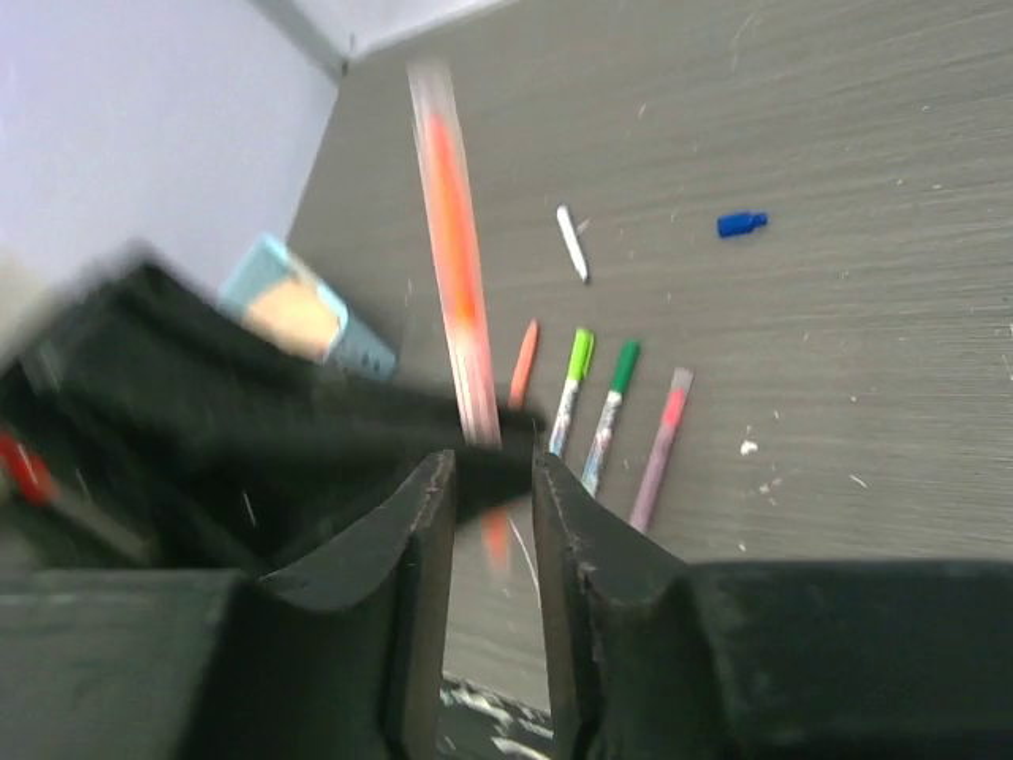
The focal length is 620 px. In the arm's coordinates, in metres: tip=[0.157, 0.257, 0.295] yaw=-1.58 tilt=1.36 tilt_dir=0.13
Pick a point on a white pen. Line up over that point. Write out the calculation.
White pen: at (564, 220)
Where the gripper would land: (530, 482)
Gap right in the picture ≈ -0.104 m, ignoring height (the point only appears right of the landing spot because of the viewpoint)
Gap up in the picture ≈ 0.317 m
Picture right, in the arm's axes = (cos(yaw), sin(yaw)) = (cos(-1.58), sin(-1.58)) = (-0.009, -1.000)
Picture up, in the arm's axes = (-sin(yaw), cos(yaw)) = (1.000, -0.009)
Move = gap right × picture right + gap up × picture up = -0.104 × (-0.009, -1.000) + 0.317 × (1.000, -0.009) = (0.318, 0.101) m
Goal = tip + move = (0.157, 0.257) + (0.318, 0.101) = (0.475, 0.358) m
Length of the move = √(0.318² + 0.101²) = 0.334 m
Lined up before moving (within 0.02 m)? 0.334 ≥ 0.02, so no
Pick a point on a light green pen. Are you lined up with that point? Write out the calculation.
Light green pen: at (581, 352)
Where the gripper would land: (530, 482)
Gap right in the picture ≈ -0.096 m, ignoring height (the point only appears right of the landing spot because of the viewpoint)
Gap up in the picture ≈ 0.183 m
Picture right, in the arm's axes = (cos(yaw), sin(yaw)) = (cos(-1.58), sin(-1.58)) = (-0.009, -1.000)
Picture up, in the arm's axes = (-sin(yaw), cos(yaw)) = (1.000, -0.009)
Move = gap right × picture right + gap up × picture up = -0.096 × (-0.009, -1.000) + 0.183 × (1.000, -0.009) = (0.184, 0.094) m
Goal = tip + move = (0.157, 0.257) + (0.184, 0.094) = (0.341, 0.351) m
Length of the move = √(0.184² + 0.094²) = 0.207 m
Lined up (within 0.02 m)? 0.207 ≥ 0.02, so no
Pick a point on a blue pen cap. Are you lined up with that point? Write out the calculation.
Blue pen cap: at (739, 222)
Where the gripper would land: (530, 482)
Gap right in the picture ≈ 0.035 m
Gap up in the picture ≈ 0.251 m
Picture right, in the arm's axes = (cos(yaw), sin(yaw)) = (cos(-1.58), sin(-1.58)) = (-0.009, -1.000)
Picture up, in the arm's axes = (-sin(yaw), cos(yaw)) = (1.000, -0.009)
Move = gap right × picture right + gap up × picture up = 0.035 × (-0.009, -1.000) + 0.251 × (1.000, -0.009) = (0.251, -0.037) m
Goal = tip + move = (0.157, 0.257) + (0.251, -0.037) = (0.408, 0.220) m
Length of the move = √(0.251² + (-0.037)²) = 0.254 m
Lined up (within 0.02 m)? 0.254 ≥ 0.02, so no
